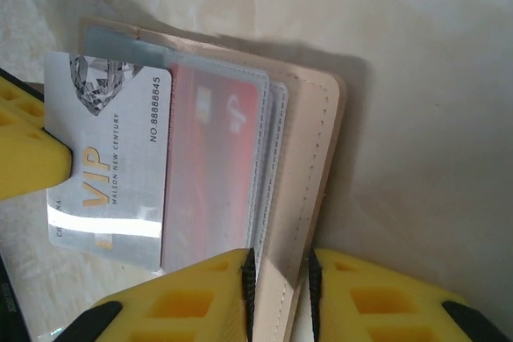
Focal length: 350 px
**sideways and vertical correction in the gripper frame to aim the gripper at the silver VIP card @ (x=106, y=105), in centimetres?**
6.7 left and 2.5 up

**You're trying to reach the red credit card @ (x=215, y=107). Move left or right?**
left

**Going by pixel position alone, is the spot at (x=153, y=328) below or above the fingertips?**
below

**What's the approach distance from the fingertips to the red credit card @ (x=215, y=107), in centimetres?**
3.2

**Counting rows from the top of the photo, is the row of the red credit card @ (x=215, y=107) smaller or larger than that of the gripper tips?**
smaller

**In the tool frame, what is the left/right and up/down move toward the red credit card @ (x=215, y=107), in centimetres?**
2.1 left and 3.3 up

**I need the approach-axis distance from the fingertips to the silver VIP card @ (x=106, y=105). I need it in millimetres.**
55

